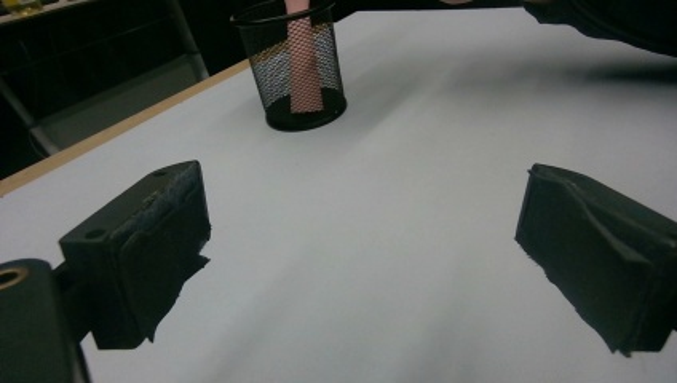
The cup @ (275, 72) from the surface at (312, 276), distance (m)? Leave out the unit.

0.19

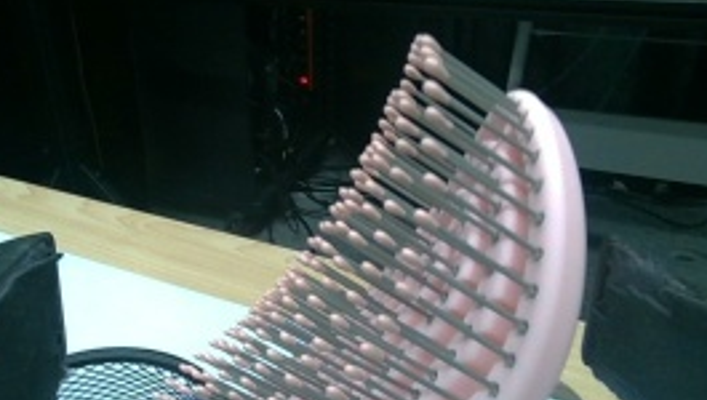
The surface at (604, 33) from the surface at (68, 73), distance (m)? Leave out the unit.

1.24

